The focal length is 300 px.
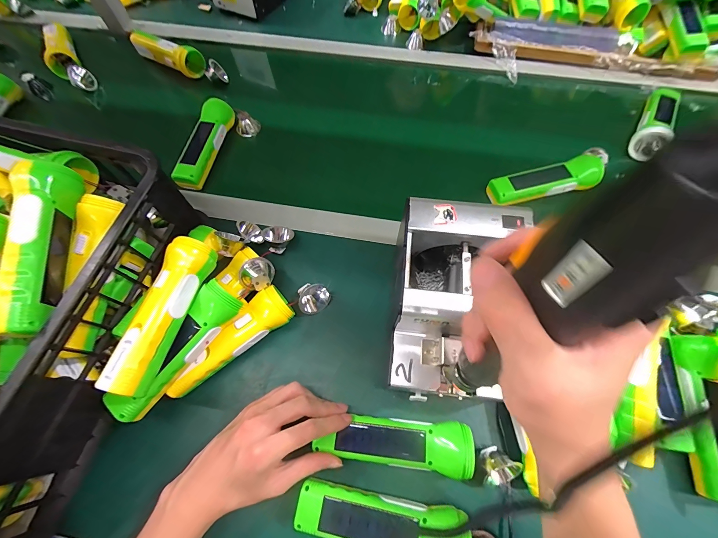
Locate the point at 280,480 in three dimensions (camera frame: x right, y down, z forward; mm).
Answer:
(-77, 205, 294)

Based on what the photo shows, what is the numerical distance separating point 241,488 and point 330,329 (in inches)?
7.25

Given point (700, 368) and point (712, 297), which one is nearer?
point (700, 368)

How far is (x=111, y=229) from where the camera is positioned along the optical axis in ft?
0.984

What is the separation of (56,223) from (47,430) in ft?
0.651

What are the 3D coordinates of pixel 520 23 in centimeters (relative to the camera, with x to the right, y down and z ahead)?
(32.9, -50.0, 61.6)

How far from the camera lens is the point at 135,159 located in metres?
0.387

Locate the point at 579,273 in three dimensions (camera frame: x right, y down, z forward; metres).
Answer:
(0.082, 0.002, 0.113)

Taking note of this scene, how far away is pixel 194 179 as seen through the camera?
475mm

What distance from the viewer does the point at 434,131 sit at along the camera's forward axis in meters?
0.805

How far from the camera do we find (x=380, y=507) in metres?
0.291

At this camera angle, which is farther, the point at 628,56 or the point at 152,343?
the point at 628,56

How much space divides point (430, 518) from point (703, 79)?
3.047ft

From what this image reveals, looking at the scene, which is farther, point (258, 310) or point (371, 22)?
point (371, 22)

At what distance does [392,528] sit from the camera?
0.284m

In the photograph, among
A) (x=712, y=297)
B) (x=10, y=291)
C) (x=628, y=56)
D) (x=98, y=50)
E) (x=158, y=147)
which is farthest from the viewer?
(x=158, y=147)

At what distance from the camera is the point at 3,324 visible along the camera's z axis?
0.836 ft

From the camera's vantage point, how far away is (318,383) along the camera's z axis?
14.81 inches

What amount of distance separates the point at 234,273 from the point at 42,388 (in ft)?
0.651

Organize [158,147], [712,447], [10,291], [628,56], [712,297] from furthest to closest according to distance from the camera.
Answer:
1. [158,147]
2. [628,56]
3. [712,297]
4. [712,447]
5. [10,291]

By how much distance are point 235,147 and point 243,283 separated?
29.7 cm

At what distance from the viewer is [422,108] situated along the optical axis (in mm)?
767

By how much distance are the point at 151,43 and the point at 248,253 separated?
0.547 meters
